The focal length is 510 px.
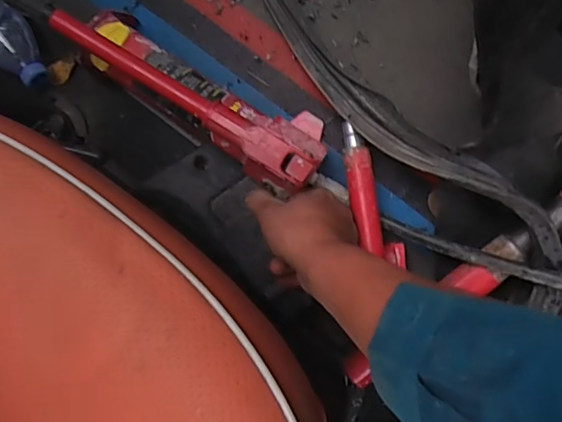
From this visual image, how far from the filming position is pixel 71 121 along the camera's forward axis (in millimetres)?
621

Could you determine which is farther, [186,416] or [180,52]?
[180,52]

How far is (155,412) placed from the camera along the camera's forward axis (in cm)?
24.5

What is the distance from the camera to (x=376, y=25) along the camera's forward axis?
0.597 meters

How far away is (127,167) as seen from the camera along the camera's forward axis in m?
0.628

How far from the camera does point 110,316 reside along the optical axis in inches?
9.65

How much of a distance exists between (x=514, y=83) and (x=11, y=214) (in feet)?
1.336

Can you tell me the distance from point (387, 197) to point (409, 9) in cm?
22.2

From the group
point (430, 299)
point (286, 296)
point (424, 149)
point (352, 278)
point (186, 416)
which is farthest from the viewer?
point (286, 296)

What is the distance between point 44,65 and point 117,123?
4.26 inches

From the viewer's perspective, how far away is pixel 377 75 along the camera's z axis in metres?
0.595

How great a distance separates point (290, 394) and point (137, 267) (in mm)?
101

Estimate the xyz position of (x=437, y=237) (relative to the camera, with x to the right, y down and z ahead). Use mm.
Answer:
(164, 28, 530)

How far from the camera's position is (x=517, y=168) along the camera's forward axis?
1.732 ft

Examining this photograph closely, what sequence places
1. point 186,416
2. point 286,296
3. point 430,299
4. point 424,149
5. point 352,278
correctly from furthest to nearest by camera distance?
point 286,296 → point 424,149 → point 352,278 → point 430,299 → point 186,416

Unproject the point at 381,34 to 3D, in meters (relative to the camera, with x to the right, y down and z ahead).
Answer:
(0.119, -0.208, 0.596)

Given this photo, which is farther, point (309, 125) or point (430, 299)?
point (309, 125)

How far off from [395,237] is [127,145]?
0.342 m

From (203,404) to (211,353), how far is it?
23 mm

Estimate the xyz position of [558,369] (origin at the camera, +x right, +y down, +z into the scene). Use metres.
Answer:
(0.119, 0.068, 0.215)

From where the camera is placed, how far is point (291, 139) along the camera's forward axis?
0.536 metres

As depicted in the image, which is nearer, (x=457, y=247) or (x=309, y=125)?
(x=457, y=247)

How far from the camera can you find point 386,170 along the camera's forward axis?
1.939ft
